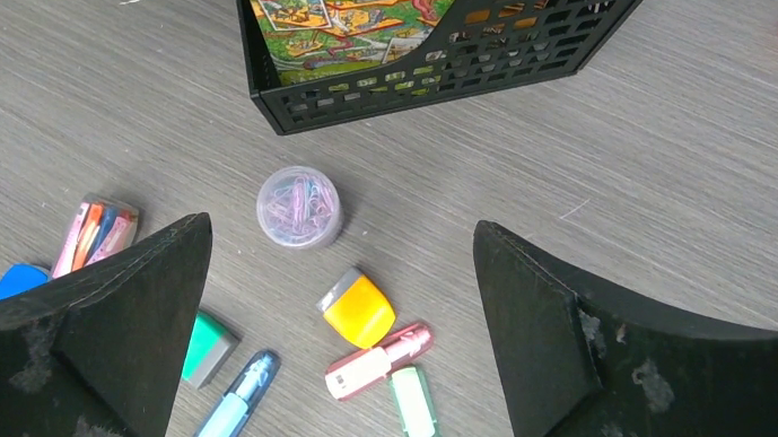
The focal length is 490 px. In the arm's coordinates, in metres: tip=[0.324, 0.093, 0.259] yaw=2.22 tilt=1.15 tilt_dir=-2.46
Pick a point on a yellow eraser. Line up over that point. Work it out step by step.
Yellow eraser: pixel (357, 311)
Where the gripper would land: (366, 276)
Offset right in the image ≈ -0.007 m
Offset up in the image ≈ -0.025 m
Image right, in the arm's axes = (cos(yaw), sin(yaw)) = (cos(2.22), sin(2.22)) = (-0.605, 0.797)
Image up, in the arm's axes = (-sin(yaw), cos(yaw)) = (-0.797, -0.605)
Move = offset right × image right + offset up × image up = -0.007 × (-0.605, 0.797) + (-0.025) × (-0.797, -0.605) = (0.024, 0.010) m
New position = tip + move = (0.324, 0.093) + (0.024, 0.010) = (0.348, 0.103) m
Length of the move = √(0.024² + 0.010²) = 0.026 m
Lined up before moving (within 0.02 m)? 0.026 ≥ 0.02, so no
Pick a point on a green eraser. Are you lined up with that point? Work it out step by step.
Green eraser: pixel (213, 342)
Where the gripper would land: (366, 276)
Offset right in the image ≈ -0.114 m
Offset up in the image ≈ -0.048 m
Image right, in the arm's axes = (cos(yaw), sin(yaw)) = (cos(2.22), sin(2.22)) = (-0.605, 0.797)
Image up, in the arm's axes = (-sin(yaw), cos(yaw)) = (-0.797, -0.605)
Move = offset right × image right + offset up × image up = -0.114 × (-0.605, 0.797) + (-0.048) × (-0.797, -0.605) = (0.107, -0.062) m
New position = tip + move = (0.324, 0.093) + (0.107, -0.062) = (0.431, 0.031) m
Length of the move = √(0.107² + (-0.062)²) = 0.124 m
Lined up (within 0.02 m)? 0.124 ≥ 0.02, so no
